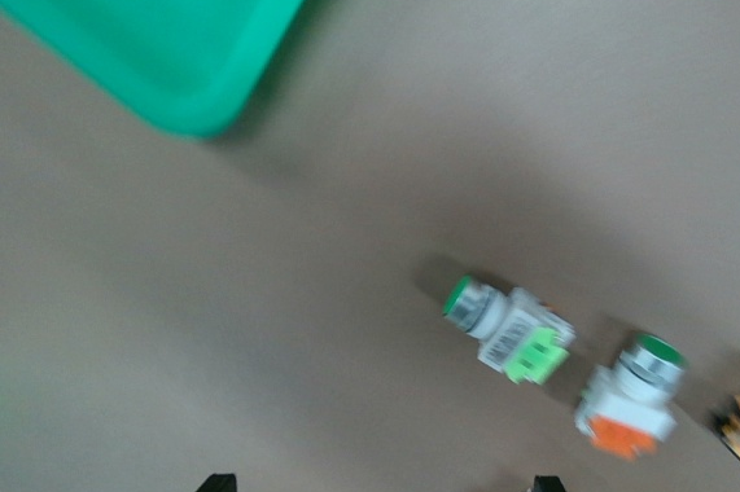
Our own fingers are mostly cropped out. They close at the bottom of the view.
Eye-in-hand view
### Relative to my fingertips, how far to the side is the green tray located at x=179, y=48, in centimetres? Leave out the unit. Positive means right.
-10.7

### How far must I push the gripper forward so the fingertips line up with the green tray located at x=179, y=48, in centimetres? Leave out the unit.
9.4

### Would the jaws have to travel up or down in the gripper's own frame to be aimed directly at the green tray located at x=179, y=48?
up

